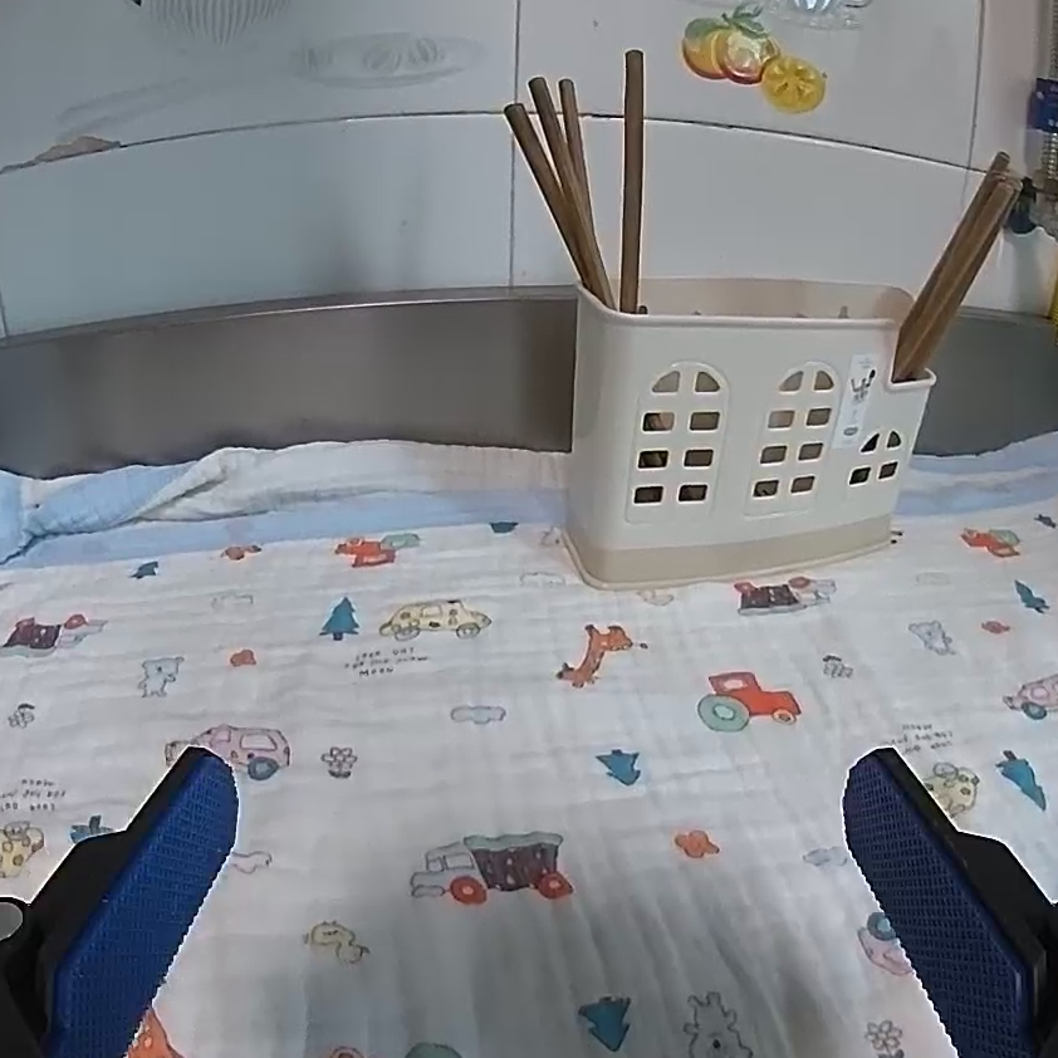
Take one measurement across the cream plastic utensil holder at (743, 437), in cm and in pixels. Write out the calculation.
Real size: about 15.6 cm
Edge pixels: (750, 280), (750, 577)
Size in pixels = 577 - 280 = 297 px
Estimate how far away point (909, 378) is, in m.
0.369
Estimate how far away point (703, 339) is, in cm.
32.0
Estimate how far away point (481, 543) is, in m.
0.417
